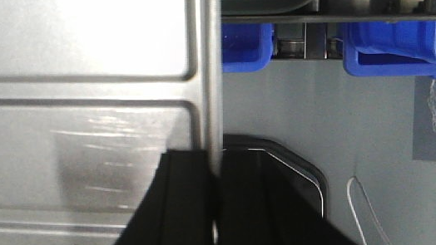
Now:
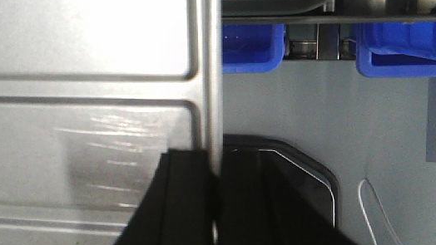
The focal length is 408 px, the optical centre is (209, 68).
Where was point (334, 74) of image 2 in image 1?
[322, 73]
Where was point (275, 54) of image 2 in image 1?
[264, 53]
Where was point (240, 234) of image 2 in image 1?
on the gripper
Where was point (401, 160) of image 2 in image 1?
[388, 158]
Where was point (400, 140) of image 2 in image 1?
[387, 139]
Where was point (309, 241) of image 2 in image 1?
on the gripper
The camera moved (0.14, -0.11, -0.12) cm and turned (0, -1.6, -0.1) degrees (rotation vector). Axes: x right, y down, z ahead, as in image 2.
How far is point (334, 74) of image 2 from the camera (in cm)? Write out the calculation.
In image 1: (322, 73)
Lens distortion: small
Corrected for the turn = (322, 73) rotated by (0, 1.6, 0.1) degrees = (334, 73)
Disparity in y = 73 - 74 = -1 px, too small to triangulate
Estimated depth ~ 94.4 cm
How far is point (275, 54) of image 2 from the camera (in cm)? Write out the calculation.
In image 1: (264, 53)
Lens distortion: small
Corrected for the turn = (264, 53) rotated by (0, 1.6, 0.1) degrees = (276, 53)
Disparity in x = 276 - 275 = 1 px, too small to triangulate
Estimated depth ~ 71.5 cm
